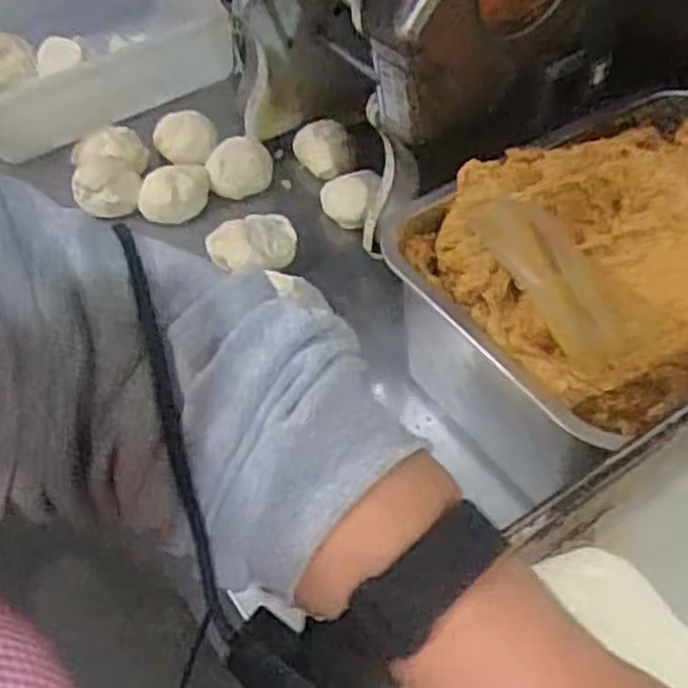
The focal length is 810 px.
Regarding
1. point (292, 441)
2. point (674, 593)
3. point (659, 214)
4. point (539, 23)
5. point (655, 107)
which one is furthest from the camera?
point (655, 107)

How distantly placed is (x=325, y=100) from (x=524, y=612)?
0.693 meters

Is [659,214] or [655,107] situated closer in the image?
[659,214]

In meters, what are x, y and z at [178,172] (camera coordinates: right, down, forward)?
(-0.172, -0.178, 0.849)

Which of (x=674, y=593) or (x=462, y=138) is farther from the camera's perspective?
(x=462, y=138)

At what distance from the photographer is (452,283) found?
578mm

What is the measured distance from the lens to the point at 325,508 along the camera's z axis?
26.7cm

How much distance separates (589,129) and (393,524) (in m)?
0.507

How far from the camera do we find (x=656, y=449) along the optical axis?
41.1cm

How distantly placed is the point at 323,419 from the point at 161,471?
6.0cm

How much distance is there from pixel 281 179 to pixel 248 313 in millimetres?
612

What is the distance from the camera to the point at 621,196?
1.896 feet

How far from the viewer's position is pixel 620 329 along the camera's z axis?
0.572 m

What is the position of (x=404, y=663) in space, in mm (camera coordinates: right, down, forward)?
(20, 107, 266)

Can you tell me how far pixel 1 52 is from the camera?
0.956m

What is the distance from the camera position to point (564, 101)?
2.421 feet

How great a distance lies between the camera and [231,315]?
0.930ft

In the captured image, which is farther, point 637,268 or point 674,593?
point 637,268

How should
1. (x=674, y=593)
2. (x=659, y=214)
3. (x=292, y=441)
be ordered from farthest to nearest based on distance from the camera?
(x=659, y=214)
(x=674, y=593)
(x=292, y=441)

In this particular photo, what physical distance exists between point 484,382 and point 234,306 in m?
0.355

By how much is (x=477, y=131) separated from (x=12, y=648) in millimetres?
541

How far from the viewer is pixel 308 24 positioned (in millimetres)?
794

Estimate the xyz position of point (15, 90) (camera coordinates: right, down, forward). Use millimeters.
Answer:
(-372, -286, 927)
